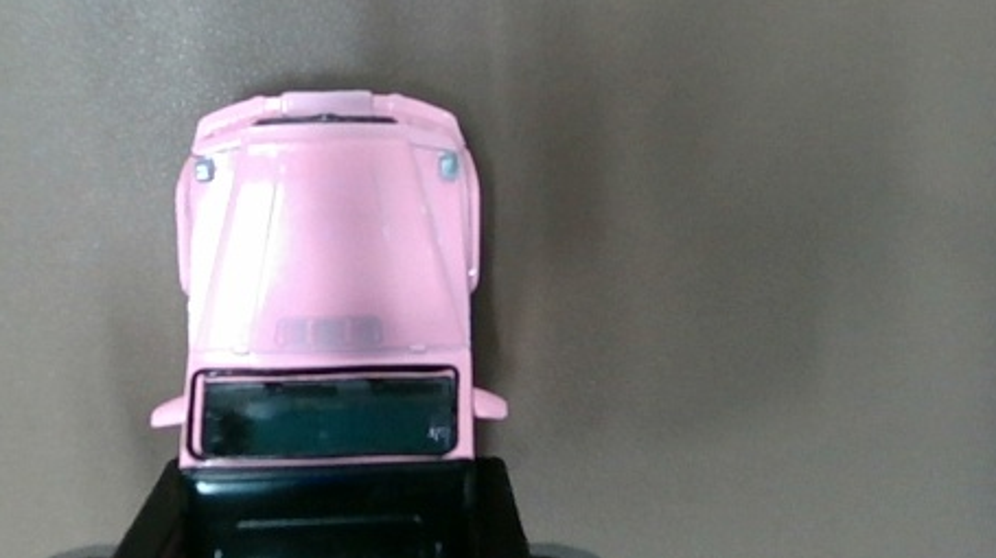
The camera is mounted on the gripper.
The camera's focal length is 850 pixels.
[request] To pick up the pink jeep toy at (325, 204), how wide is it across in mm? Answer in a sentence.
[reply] The pink jeep toy at (325, 204) is roughly 48 millimetres across.
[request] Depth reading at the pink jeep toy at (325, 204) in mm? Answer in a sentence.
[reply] Along the camera's viewing axis, the pink jeep toy at (325, 204) is 133 millimetres out.
